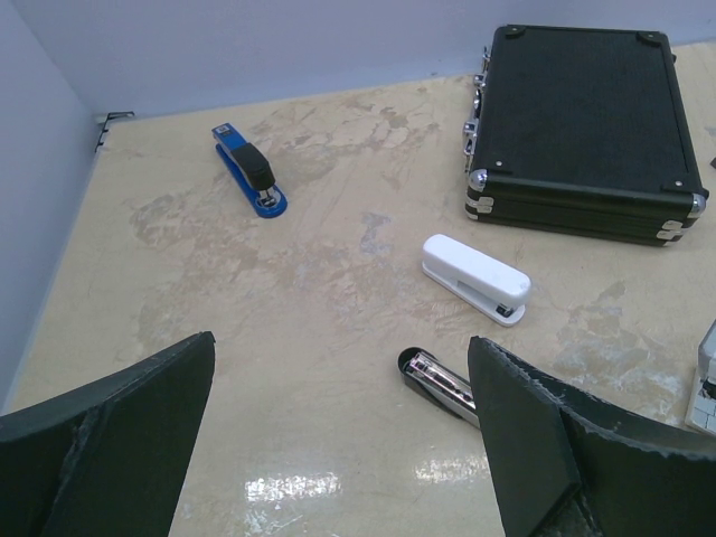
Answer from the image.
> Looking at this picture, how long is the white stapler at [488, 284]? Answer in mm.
102 mm.
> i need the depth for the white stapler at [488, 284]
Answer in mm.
366 mm.
